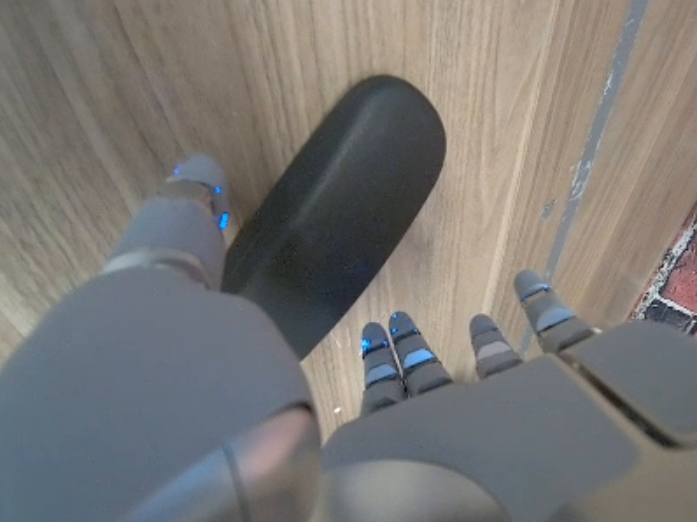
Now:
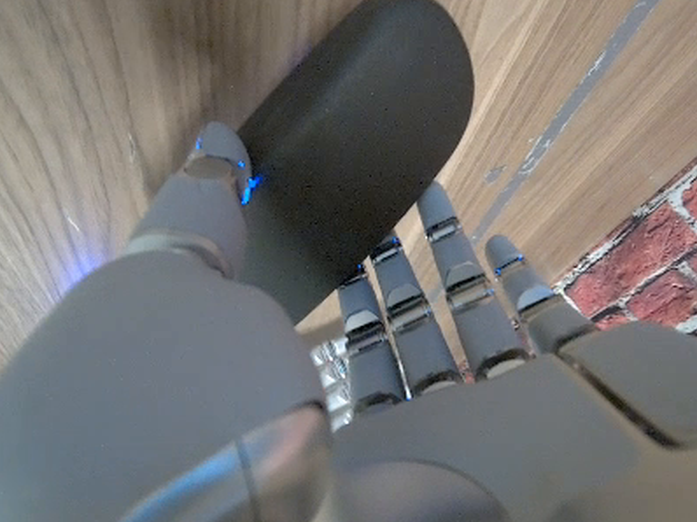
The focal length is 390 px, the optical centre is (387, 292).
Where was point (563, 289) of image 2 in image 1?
[657, 293]
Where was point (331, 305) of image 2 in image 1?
hidden
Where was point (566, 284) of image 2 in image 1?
[659, 287]
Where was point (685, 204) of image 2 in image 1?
out of view
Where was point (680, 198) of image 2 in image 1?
out of view
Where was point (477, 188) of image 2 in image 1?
[536, 227]
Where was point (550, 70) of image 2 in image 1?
[569, 105]
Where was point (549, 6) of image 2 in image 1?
[549, 60]
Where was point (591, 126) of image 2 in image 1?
[624, 134]
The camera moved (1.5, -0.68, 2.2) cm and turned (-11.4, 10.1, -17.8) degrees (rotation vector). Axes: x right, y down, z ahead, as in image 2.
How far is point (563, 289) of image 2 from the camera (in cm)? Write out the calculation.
Same point in image 1: (657, 293)
Lens distortion: small
Corrected for the turn = (657, 293) rotated by (11.4, -10.1, 17.8) degrees = (566, 285)
Disparity in y = 285 - 289 = -4 px, too small to triangulate
Estimated depth ≈ 61.3 cm
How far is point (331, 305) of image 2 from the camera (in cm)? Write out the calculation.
Same point in image 1: hidden, so can't triangulate
Estimated depth ≈ 37.8 cm
